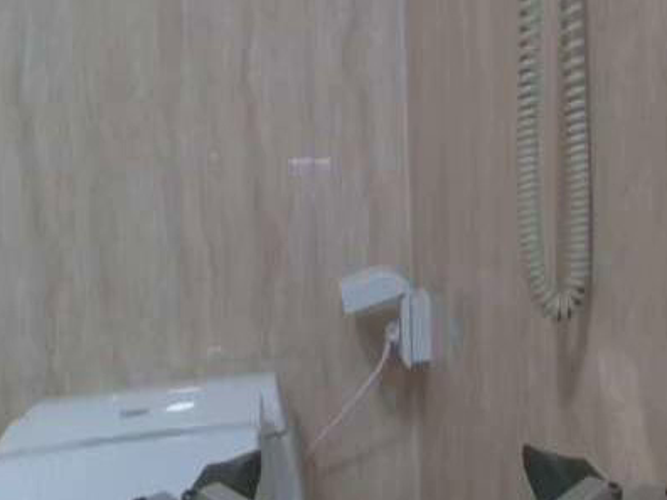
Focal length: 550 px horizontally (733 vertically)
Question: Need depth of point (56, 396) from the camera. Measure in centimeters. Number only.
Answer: 90.5

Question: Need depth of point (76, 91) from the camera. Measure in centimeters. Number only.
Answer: 93.4

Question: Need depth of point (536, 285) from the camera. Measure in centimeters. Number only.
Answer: 46.2

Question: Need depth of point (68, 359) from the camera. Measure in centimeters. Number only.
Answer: 90.9

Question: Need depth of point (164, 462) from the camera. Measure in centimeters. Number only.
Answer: 64.6

